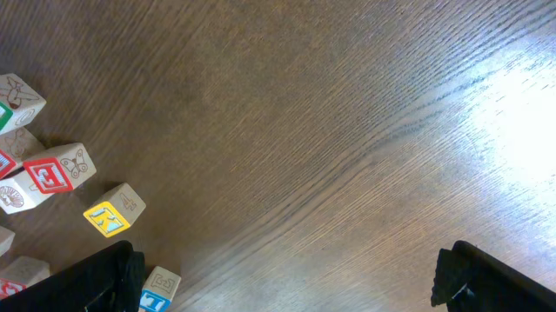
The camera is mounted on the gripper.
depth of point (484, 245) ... 10.7 inches
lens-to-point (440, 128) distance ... 8.7 inches
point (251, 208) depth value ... 10.3 inches
